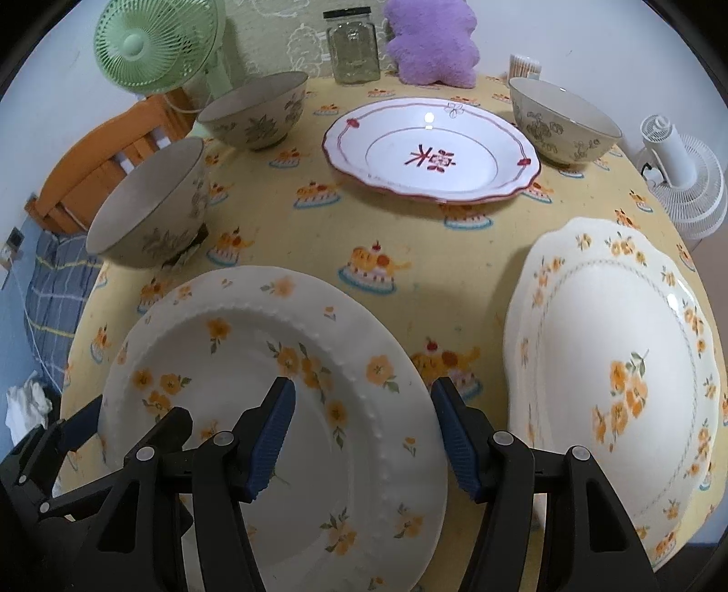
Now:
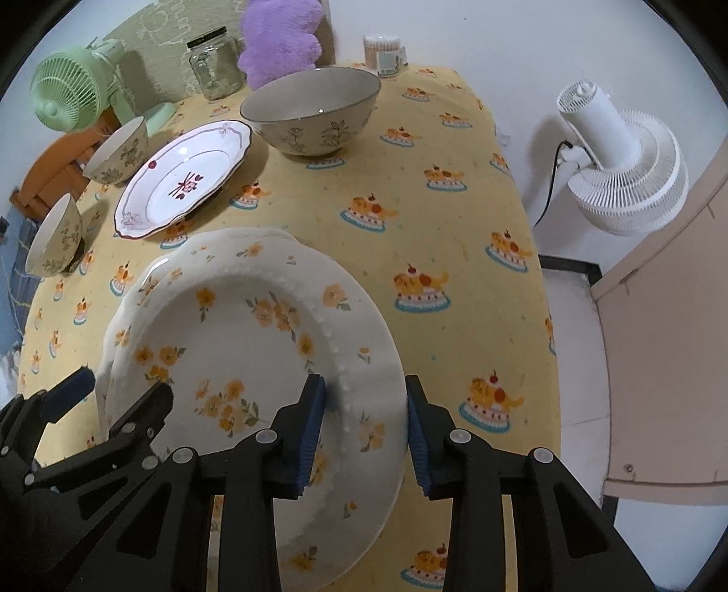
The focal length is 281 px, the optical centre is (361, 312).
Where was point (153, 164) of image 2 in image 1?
[353, 123]
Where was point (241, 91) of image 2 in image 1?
[380, 81]
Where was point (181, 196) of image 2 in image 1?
[437, 168]
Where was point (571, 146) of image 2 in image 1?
[650, 168]
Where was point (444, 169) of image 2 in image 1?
[635, 193]
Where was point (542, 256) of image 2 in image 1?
hidden
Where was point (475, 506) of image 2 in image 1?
on the gripper
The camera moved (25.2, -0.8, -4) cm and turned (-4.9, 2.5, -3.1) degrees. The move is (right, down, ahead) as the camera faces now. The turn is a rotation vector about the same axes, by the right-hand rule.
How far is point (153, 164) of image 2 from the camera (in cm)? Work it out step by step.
In image 1: (353, 123)
Lens distortion: too large to triangulate
Depth by eye ≈ 23.9 cm
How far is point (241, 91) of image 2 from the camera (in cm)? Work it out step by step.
In image 1: (380, 81)
Lens distortion: too large to triangulate
Depth by eye ≈ 34.3 cm
